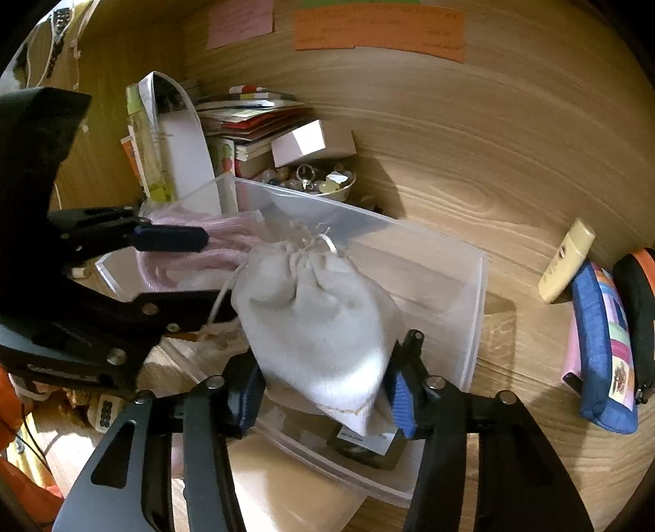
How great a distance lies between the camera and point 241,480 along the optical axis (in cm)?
11.3

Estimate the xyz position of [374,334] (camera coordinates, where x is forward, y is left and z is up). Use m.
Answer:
(0.089, -0.018, -0.023)

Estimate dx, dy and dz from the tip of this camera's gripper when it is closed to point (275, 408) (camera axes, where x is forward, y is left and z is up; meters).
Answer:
(0.021, 0.033, -0.055)

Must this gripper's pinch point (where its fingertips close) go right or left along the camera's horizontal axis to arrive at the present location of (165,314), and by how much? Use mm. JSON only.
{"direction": "left", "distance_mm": 66}

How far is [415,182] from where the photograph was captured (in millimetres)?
274

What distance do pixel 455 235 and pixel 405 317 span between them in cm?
14.9

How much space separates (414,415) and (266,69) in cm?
39.7

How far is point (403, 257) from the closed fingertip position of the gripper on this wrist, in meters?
0.100

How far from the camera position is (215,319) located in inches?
4.23

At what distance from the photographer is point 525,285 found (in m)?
0.226

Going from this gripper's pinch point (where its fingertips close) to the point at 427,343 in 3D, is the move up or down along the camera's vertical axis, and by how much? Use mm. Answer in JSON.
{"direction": "down", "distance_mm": 21}

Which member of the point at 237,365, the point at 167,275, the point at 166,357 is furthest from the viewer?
the point at 166,357

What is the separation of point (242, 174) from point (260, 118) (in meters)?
0.068

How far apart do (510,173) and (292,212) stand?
23.4cm

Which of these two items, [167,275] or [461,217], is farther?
[461,217]

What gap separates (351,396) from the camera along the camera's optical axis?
0.083 metres

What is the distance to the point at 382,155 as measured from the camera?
0.275 meters

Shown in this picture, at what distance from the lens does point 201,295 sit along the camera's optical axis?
0.346 ft

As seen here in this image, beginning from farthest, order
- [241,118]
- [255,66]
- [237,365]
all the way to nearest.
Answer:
[255,66]
[241,118]
[237,365]

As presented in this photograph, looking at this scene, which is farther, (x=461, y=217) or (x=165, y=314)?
(x=461, y=217)

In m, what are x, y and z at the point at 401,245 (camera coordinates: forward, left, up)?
(0.185, -0.059, 0.020)

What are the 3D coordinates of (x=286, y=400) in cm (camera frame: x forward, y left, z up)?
(9.5, 1.6, -5.3)

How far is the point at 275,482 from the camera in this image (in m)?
0.115

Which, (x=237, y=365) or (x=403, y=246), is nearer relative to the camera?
(x=237, y=365)

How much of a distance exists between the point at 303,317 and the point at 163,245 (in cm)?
10.7

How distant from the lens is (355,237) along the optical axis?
0.205 meters
